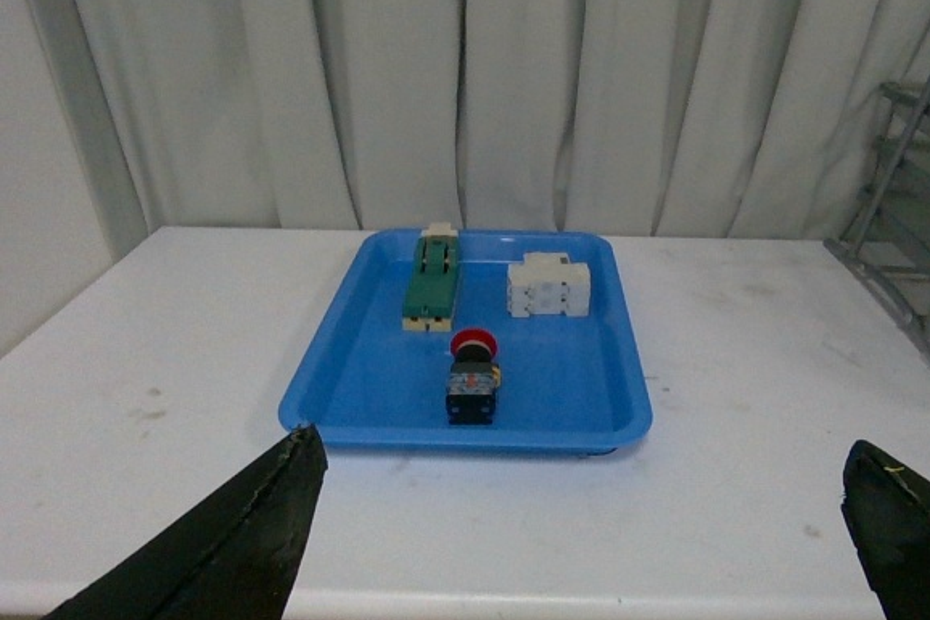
<question>Under 60 centimeters from my fingertips to the button located at (x=472, y=377)?
1) No
2) Yes</question>
<answer>2)</answer>
